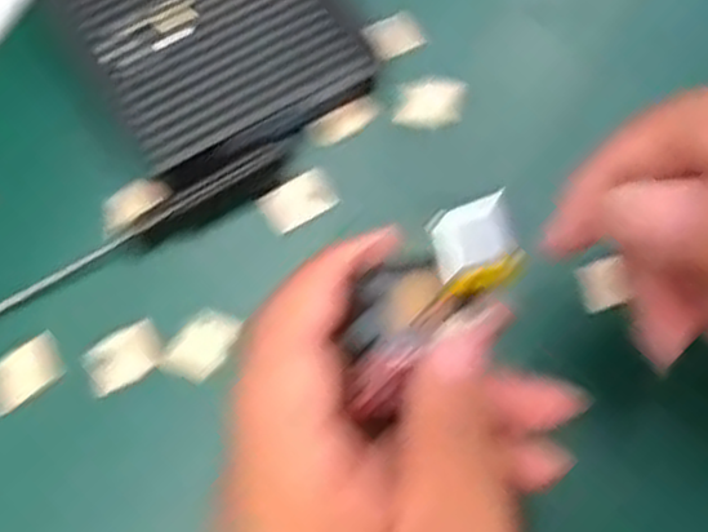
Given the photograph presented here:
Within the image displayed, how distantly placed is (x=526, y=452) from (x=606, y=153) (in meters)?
0.08

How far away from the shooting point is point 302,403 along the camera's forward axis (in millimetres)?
237

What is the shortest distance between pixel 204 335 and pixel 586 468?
5.15 inches

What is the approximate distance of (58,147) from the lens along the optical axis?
0.34m

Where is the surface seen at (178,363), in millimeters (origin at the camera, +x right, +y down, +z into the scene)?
(-56, 31, 315)

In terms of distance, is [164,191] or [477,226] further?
[164,191]

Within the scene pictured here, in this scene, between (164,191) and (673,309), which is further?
(164,191)

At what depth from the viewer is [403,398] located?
257mm

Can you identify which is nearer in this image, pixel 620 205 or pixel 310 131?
pixel 620 205

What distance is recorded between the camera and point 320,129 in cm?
34.0

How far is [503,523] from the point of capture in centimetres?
23.8

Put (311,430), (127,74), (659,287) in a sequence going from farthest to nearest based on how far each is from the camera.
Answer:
(127,74) → (659,287) → (311,430)

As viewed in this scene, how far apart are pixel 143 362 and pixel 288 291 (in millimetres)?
85

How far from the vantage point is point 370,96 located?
34.2cm

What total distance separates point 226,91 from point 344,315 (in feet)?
0.38

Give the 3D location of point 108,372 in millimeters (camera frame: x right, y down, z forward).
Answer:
(-76, 33, 309)

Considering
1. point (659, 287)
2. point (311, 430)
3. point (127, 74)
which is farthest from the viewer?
point (127, 74)

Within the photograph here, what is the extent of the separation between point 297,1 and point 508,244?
0.430ft

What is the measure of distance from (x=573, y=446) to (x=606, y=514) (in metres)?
0.02

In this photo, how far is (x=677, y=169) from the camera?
0.25 metres

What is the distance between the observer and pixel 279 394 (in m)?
0.24

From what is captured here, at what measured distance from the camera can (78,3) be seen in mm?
333

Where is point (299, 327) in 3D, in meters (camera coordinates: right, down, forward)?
(-0.013, 0.015, 0.241)
